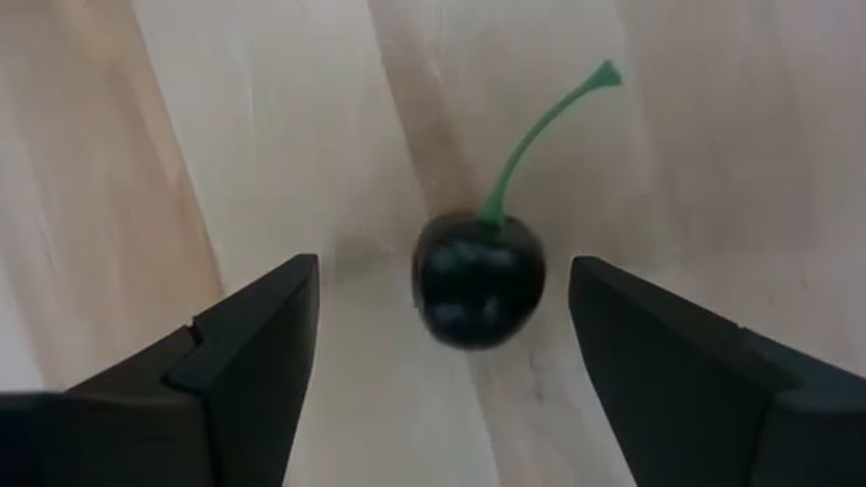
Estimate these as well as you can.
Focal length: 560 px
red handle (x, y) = not visible
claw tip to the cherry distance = 1 cm
